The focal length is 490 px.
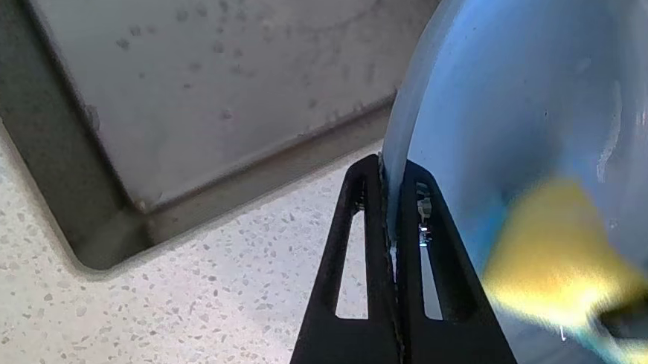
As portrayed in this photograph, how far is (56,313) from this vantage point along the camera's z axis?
26.0 cm

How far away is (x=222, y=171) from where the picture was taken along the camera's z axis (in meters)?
0.492

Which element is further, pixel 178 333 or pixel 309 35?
pixel 309 35

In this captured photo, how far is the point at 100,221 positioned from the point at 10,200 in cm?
9.7

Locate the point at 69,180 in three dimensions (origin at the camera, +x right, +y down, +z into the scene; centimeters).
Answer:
(-17.1, -0.1, 33.0)

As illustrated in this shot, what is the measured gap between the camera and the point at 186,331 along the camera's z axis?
278 millimetres

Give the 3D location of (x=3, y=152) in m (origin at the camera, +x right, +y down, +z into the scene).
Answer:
(-0.165, -0.015, 0.252)

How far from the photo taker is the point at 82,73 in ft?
1.496

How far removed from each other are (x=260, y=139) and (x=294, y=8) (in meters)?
0.142

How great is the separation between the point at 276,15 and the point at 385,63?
126mm

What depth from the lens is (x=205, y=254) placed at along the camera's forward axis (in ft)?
0.927

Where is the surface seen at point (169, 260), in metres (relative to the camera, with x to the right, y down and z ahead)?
(-0.087, 0.045, 0.277)

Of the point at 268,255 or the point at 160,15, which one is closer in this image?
the point at 268,255

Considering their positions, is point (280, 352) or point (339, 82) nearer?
point (280, 352)

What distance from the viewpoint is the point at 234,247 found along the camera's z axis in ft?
0.941

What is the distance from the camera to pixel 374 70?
528mm

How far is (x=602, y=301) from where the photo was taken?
0.154 meters

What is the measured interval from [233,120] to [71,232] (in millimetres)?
242

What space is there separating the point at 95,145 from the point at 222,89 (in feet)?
0.430

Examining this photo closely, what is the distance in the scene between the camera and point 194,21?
484 mm

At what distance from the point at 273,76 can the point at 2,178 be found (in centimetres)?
29.6
